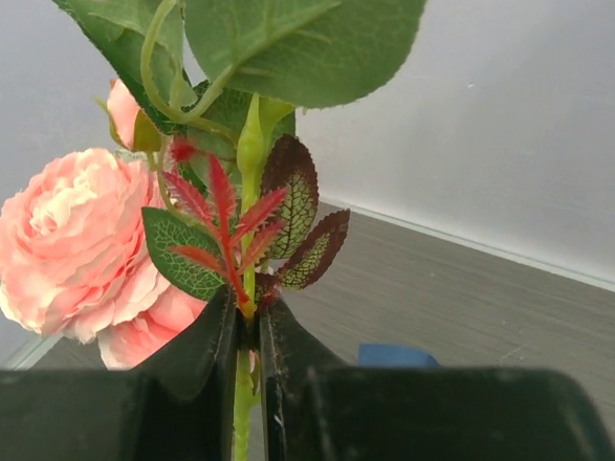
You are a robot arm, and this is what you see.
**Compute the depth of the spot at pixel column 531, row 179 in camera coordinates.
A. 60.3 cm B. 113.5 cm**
A. 60.3 cm

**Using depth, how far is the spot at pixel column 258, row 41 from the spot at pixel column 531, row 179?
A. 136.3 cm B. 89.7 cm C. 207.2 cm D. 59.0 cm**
D. 59.0 cm

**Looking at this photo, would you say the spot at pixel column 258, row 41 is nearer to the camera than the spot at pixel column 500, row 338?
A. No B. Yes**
B. Yes

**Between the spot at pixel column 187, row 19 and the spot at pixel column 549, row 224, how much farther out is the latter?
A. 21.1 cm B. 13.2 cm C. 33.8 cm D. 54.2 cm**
D. 54.2 cm

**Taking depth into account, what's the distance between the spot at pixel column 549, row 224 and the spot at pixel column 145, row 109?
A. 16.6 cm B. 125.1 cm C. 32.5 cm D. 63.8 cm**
D. 63.8 cm

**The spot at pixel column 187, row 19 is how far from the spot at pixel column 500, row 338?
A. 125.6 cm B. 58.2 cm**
B. 58.2 cm

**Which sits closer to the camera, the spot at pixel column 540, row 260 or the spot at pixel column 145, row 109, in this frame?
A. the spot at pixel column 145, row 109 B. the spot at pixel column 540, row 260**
A. the spot at pixel column 145, row 109

